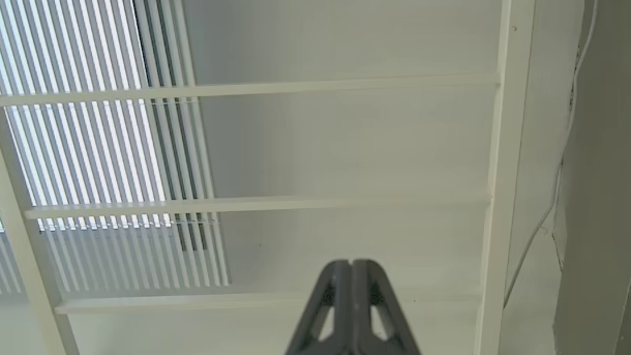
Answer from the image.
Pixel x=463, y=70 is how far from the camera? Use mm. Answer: 1037 millimeters
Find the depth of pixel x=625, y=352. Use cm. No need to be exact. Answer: 78 centimeters
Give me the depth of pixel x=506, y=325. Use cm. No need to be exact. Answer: 107 centimeters
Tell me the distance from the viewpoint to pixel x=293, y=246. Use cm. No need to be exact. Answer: 117 centimeters
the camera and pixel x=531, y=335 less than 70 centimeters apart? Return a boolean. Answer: False
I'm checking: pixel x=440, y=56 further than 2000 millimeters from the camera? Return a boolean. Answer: False
